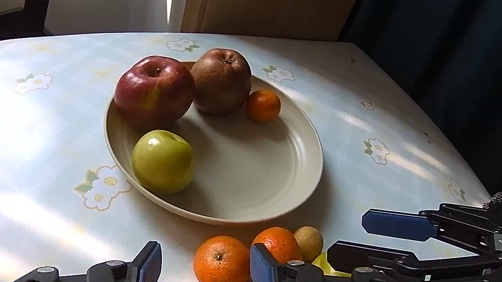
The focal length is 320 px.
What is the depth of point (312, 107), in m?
0.371
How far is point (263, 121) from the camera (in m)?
0.310
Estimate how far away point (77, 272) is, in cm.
19.3
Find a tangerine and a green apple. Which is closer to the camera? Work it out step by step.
Tangerine: pixel (264, 106), depth ≈ 30.0 cm
Green apple: pixel (164, 160), depth ≈ 21.2 cm
Compare the depths: 21.2 < 30.0
Answer: green apple
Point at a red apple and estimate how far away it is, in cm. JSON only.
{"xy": [153, 91], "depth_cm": 23.7}
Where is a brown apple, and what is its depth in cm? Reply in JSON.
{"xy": [221, 81], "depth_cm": 27.5}
